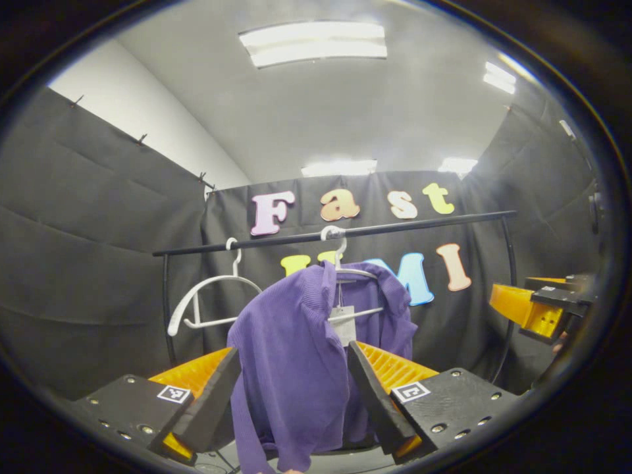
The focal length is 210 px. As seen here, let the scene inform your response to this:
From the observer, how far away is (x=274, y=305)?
32.1cm

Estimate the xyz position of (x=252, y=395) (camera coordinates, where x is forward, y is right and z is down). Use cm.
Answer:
(24.2, -9.2, 29.9)

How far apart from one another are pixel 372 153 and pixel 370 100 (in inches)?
41.86

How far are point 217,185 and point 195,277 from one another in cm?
98.7

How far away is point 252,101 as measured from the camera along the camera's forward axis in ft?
6.218

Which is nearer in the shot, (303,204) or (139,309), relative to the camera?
(139,309)

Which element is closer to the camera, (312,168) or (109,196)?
(109,196)

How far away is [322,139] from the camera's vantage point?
8.698ft

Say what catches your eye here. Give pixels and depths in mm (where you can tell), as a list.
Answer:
- purple jacket [294, 356]: 297 mm
- black rail [343, 233]: 445 mm
- empty white hanger [209, 299]

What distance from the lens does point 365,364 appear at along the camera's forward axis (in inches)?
4.02

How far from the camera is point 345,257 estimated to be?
1.144 m

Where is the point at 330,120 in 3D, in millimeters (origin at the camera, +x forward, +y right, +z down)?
(2260, 237, -1650)

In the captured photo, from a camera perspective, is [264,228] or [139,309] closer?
[139,309]

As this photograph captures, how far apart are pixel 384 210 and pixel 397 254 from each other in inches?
14.24

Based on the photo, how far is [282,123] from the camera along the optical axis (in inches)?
91.41

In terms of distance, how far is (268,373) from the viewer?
258 mm

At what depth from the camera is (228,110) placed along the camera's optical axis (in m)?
1.977

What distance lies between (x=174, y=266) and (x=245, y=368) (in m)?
1.023
